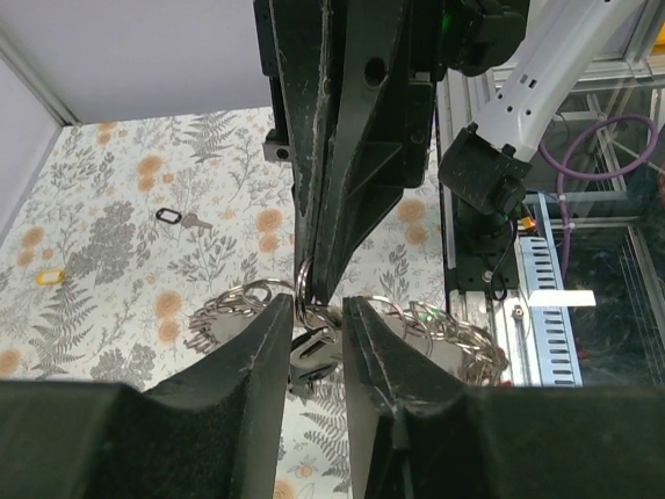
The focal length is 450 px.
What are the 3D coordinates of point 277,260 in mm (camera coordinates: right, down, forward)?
(-75, 15, 619)

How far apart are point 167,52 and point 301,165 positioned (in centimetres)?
74.1

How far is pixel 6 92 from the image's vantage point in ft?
2.575

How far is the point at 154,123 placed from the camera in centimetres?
82.4

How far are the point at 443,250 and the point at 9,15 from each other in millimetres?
793

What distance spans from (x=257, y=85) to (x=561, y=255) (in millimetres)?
582

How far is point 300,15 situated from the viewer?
155 millimetres

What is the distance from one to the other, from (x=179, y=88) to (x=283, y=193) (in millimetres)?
339

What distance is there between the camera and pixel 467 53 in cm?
26.8

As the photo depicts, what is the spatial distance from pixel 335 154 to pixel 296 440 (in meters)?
0.417

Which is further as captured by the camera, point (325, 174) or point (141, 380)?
point (141, 380)

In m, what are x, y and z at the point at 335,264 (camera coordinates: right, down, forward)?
(0.001, 0.005, 0.158)

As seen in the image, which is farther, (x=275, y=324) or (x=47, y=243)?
(x=47, y=243)

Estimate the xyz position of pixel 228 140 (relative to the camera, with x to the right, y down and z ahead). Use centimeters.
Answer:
(-17.7, -18.4, 76.3)

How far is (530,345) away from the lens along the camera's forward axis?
19.79 inches

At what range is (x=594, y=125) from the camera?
0.651 meters

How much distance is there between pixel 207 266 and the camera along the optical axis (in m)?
0.634

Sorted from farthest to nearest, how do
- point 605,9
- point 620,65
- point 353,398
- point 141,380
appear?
1. point 620,65
2. point 141,380
3. point 605,9
4. point 353,398

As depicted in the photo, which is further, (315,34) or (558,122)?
(558,122)

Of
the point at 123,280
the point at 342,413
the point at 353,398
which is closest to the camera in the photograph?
the point at 353,398

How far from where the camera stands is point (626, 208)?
0.572 m

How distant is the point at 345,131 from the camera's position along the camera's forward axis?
0.507 feet
